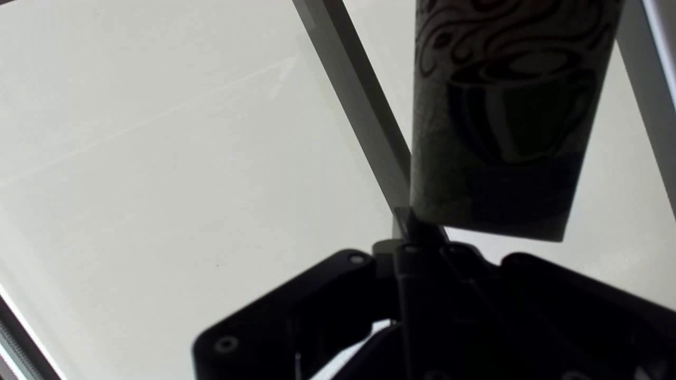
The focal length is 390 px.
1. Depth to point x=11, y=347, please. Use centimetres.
71.9 cm
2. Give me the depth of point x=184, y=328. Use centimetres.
83.9 cm
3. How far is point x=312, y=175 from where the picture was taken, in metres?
0.878 m
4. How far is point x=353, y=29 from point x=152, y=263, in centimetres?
67.2 cm
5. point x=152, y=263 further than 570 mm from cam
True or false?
true
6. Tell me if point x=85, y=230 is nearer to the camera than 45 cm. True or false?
false
